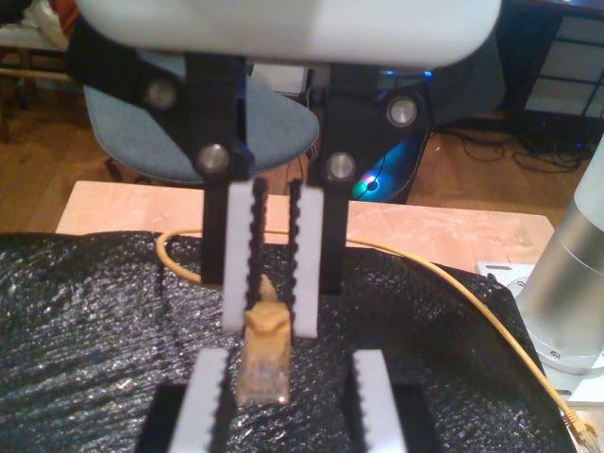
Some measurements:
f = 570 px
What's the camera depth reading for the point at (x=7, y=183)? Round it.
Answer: 207 centimeters.
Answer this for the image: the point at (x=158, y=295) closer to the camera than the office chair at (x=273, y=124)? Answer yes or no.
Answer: Yes.
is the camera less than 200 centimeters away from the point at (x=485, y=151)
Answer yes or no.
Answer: No.
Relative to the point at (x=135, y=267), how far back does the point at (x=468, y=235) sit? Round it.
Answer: 25 centimeters.
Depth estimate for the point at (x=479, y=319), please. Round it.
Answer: 50 centimeters.
